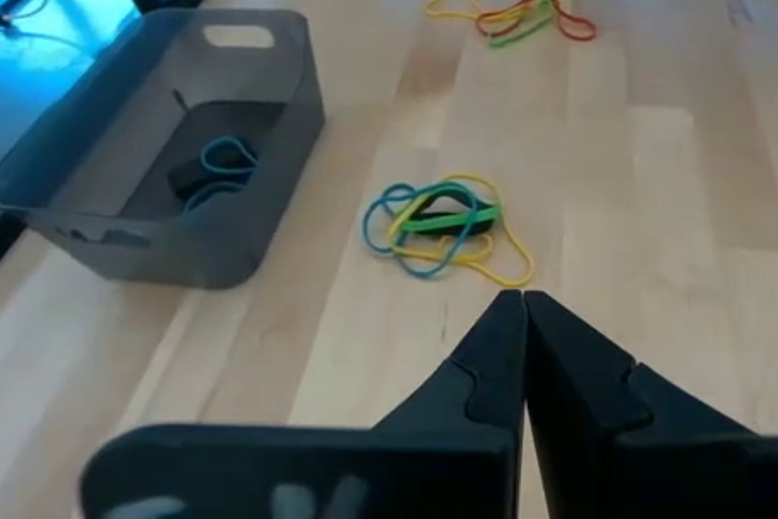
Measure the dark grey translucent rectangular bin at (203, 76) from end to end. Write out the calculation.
Physical size ≈ 21.6 cm
Edges: (91, 269), (269, 10)
Size in the image = √((269 - 91)² + (269 - 10)²) = 314 px
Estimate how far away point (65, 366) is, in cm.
32.2
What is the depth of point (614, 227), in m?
0.36
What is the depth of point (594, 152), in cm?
40.0
